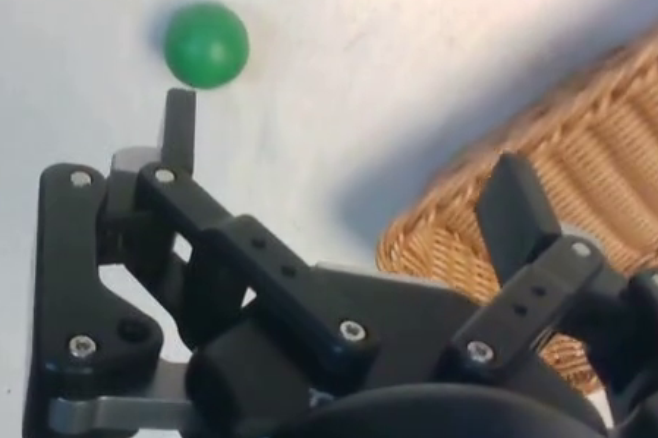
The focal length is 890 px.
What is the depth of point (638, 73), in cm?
42.1
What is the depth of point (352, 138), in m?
0.53
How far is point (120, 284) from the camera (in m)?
0.61
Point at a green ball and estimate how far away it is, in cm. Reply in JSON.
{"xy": [207, 43], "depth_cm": 44.6}
